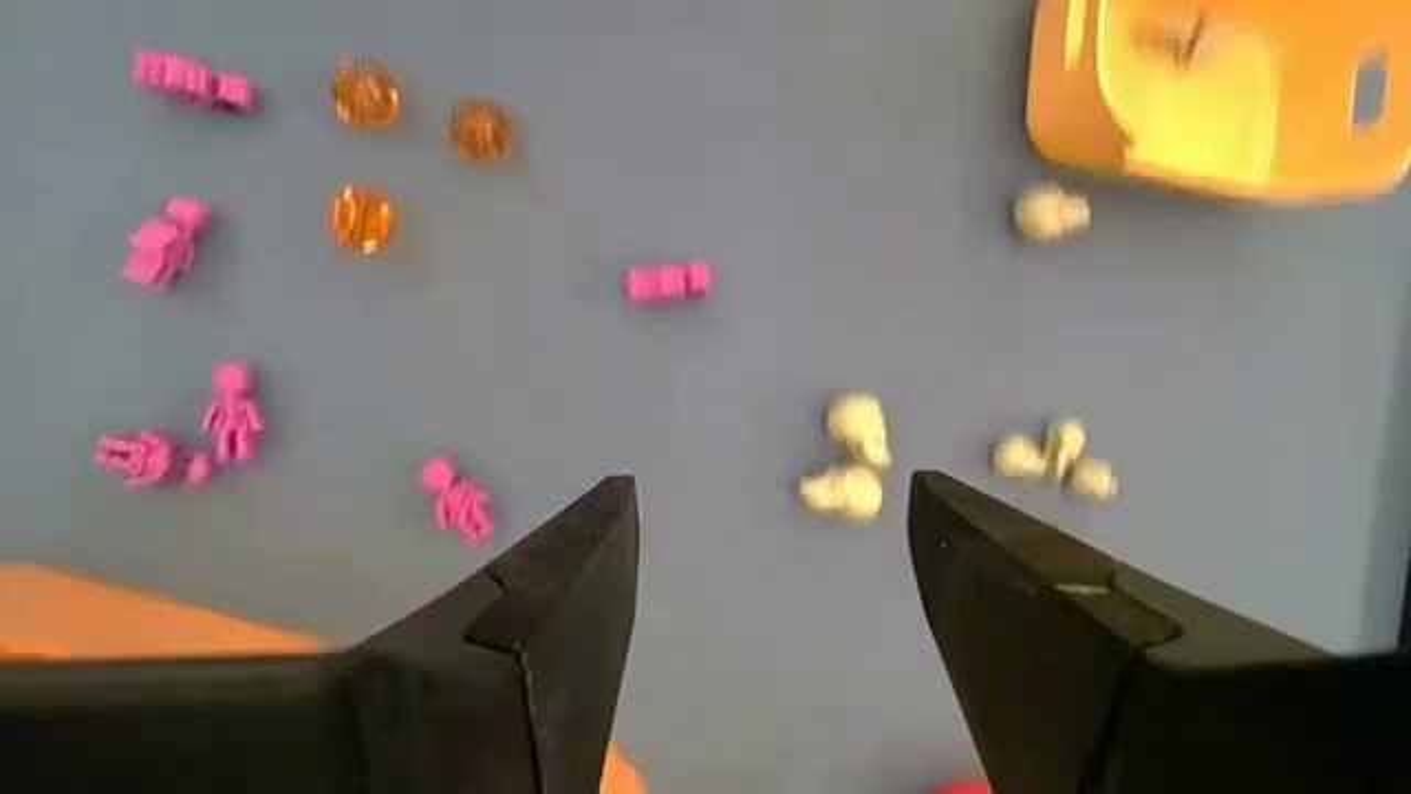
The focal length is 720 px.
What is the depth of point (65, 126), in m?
0.251
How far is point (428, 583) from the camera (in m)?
0.273
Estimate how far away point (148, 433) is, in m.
0.253
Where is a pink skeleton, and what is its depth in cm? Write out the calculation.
Position in the image: (464, 503)
Edges: (423, 470), (490, 537)
Apparent span = √((490 - 423)² + (537 - 470)²) = 95 px
Real span ≈ 3.5 cm
Depth = focal length × real span / apparent span = 720 × 3.5 / 95 = 26.5 cm
